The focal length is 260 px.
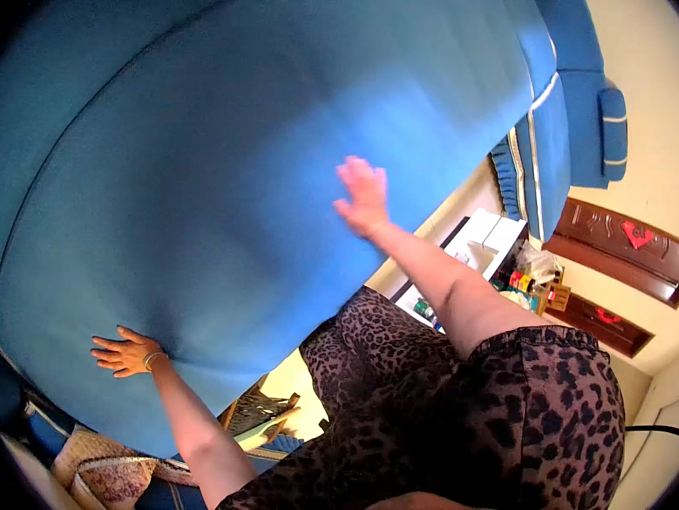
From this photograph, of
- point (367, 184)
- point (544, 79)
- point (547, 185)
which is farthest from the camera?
point (547, 185)

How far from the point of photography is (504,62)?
63.2 centimetres

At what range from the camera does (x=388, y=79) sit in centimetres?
48.0

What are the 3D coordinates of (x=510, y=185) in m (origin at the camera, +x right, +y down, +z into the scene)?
(1.119, -0.442, 1.401)

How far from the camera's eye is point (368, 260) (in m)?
0.574

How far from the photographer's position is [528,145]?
105.9cm

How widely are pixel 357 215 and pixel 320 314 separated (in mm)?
228

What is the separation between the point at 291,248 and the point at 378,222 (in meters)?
0.179

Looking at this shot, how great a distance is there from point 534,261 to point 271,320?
1.282 meters

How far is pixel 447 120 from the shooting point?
0.585 m

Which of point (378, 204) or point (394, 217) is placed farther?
point (394, 217)

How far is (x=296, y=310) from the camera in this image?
21.06 inches

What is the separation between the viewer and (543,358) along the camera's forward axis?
139 mm

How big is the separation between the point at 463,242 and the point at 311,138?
1.120 metres

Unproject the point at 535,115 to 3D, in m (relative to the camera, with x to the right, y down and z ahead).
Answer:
(1.001, -0.699, 0.903)

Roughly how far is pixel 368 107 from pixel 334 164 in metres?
0.150

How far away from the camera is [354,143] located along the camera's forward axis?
0.495 meters

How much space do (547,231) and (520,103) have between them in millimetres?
1061

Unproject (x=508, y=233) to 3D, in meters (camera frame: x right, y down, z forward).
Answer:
(0.867, -0.101, 1.135)

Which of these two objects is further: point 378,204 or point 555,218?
point 555,218

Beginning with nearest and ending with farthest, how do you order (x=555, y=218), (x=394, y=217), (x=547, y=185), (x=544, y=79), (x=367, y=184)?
(x=367, y=184)
(x=394, y=217)
(x=544, y=79)
(x=547, y=185)
(x=555, y=218)

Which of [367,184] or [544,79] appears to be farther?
[544,79]

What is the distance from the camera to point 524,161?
1.166 m
